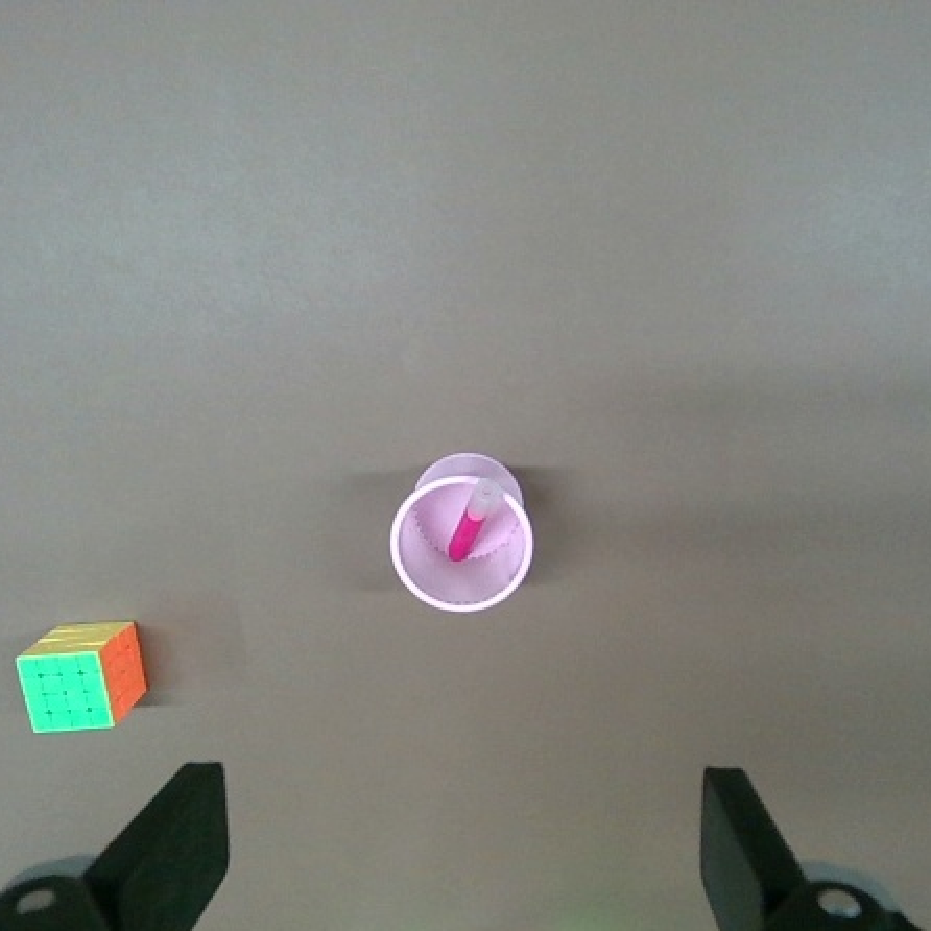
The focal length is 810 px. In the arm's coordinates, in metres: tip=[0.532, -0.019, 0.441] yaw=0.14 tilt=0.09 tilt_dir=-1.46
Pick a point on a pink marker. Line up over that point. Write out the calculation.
Pink marker: at (483, 502)
Where the gripper would land: (503, 489)
Error right in the picture ≈ -0.010 m
Error up in the picture ≈ 0.007 m
Picture right, in the arm's axes = (cos(yaw), sin(yaw)) = (cos(0.14), sin(0.14)) = (0.990, 0.140)
Picture up, in the arm's axes = (-sin(yaw), cos(yaw)) = (-0.140, 0.990)
Move = error right * picture right + error up * picture up = -0.010 * (0.990, 0.140) + 0.007 * (-0.140, 0.990) = (-0.011, 0.006) m
Target = tip + move = (0.532, -0.019) + (-0.011, 0.006) = (0.521, -0.013) m
Length of the move = sqrt((-0.011)^2 + 0.006^2) = 0.013 m
Already lined up (within 0.02 m)? 0.013 < 0.02, so yes
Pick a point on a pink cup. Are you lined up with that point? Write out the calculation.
Pink cup: at (479, 583)
Where the gripper would land: (503, 489)
Error right in the picture ≈ -0.017 m
Error up in the picture ≈ -0.057 m
Picture right, in the arm's axes = (cos(yaw), sin(yaw)) = (cos(0.14), sin(0.14)) = (0.990, 0.140)
Picture up, in the arm's axes = (-sin(yaw), cos(yaw)) = (-0.140, 0.990)
Move = error right * picture right + error up * picture up = -0.017 * (0.990, 0.140) + (-0.057) * (-0.140, 0.990) = (-0.009, -0.059) m
Target = tip + move = (0.532, -0.019) + (-0.009, -0.059) = (0.523, -0.078) m
Length of the move = sqrt((-0.009)^2 + (-0.059)^2) = 0.060 m
Lined up (within 0.02 m)? 0.060 >= 0.02, so no
